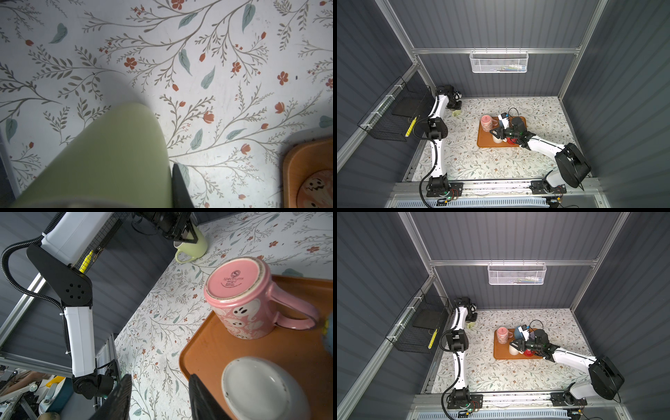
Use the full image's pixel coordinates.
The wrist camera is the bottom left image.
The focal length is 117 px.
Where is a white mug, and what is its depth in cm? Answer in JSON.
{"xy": [256, 385], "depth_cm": 11.3}
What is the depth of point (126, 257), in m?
0.580
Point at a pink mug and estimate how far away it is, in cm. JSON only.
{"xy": [239, 302], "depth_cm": 15.0}
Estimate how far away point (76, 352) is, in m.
0.314
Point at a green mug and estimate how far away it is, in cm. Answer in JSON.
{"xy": [196, 246], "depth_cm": 40.4}
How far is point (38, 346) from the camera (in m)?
0.552
